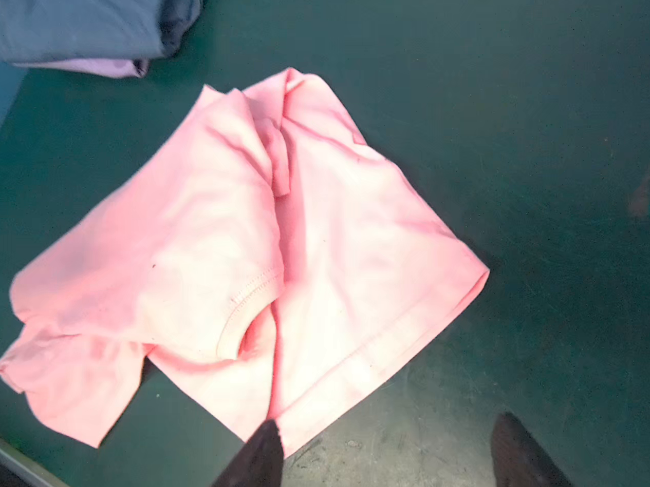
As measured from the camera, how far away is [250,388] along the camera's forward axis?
0.298 meters

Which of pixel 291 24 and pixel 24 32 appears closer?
pixel 291 24

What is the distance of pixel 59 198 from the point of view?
47.7 centimetres

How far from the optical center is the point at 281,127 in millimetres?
354

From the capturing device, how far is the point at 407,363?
0.251 meters

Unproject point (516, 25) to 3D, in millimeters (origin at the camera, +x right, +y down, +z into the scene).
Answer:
(168, -179, 283)

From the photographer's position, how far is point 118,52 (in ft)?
1.434

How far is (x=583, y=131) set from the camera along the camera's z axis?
23.7 cm

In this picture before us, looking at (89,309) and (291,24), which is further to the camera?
(291,24)

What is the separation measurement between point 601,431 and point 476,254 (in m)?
0.131

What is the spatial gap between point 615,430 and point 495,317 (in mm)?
93

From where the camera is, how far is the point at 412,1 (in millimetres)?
336

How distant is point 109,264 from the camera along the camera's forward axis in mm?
363

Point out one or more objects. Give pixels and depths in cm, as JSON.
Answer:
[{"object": "pink t-shirt", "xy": [231, 253], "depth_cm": 29.0}]

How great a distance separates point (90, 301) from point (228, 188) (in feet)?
0.583

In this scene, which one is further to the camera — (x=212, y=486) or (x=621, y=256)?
(x=621, y=256)

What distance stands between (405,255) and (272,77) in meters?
0.225

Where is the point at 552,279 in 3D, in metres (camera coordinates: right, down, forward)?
(0.161, 0.024, 0.222)
